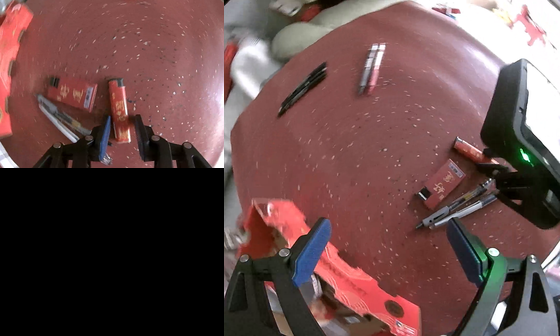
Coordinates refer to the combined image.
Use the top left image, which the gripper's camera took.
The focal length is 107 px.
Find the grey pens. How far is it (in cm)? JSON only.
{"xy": [52, 118], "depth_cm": 15.5}
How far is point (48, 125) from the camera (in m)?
0.160
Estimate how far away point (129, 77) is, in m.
0.165
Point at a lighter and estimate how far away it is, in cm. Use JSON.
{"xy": [120, 103], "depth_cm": 15.0}
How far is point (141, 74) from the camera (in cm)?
16.5
